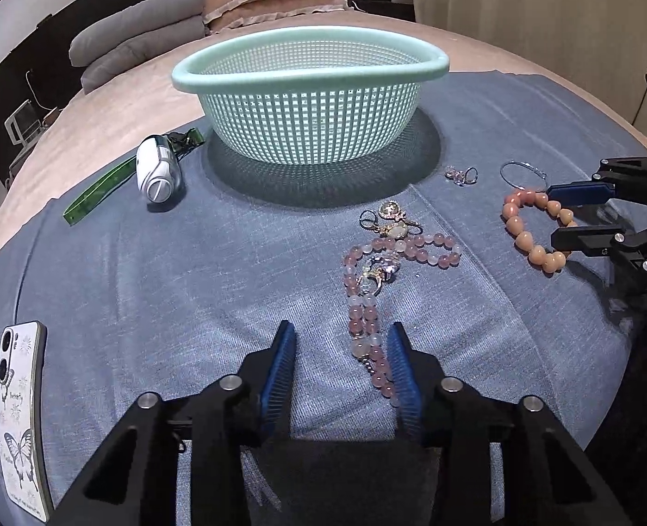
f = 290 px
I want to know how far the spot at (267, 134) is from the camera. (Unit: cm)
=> ~15.4 centimetres
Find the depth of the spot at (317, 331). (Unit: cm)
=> ~12.8 centimetres
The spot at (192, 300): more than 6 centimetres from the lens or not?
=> yes
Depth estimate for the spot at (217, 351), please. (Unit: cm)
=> ~12.5 centimetres
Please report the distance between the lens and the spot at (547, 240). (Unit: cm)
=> ~14.7 centimetres
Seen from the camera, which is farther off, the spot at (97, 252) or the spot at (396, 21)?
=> the spot at (396, 21)
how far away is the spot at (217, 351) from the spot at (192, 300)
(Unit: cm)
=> ~3.4 centimetres
